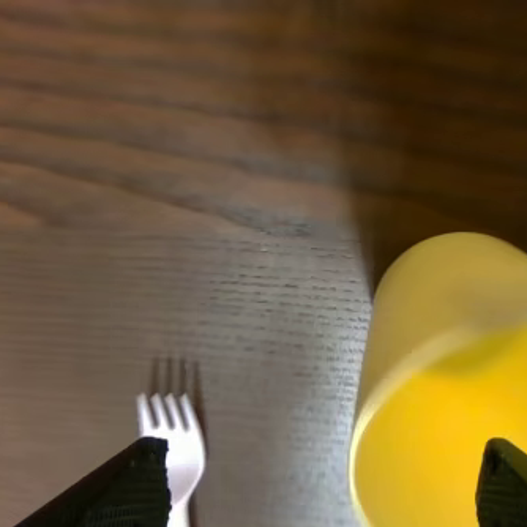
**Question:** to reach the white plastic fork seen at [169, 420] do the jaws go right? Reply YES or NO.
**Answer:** NO

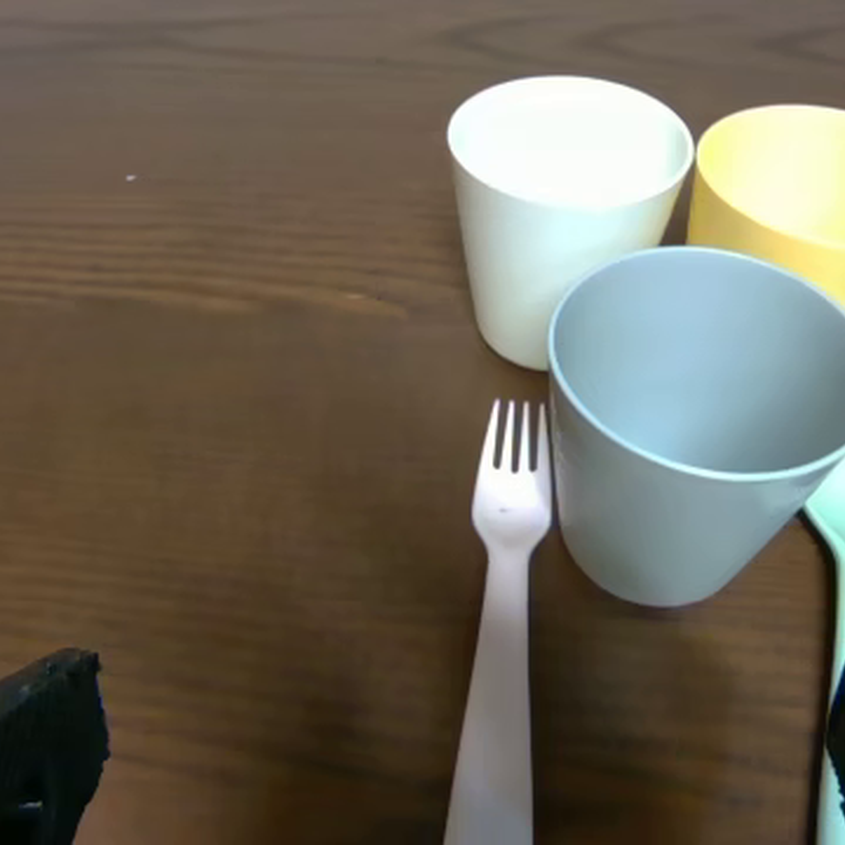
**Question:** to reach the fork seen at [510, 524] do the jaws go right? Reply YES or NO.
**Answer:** YES

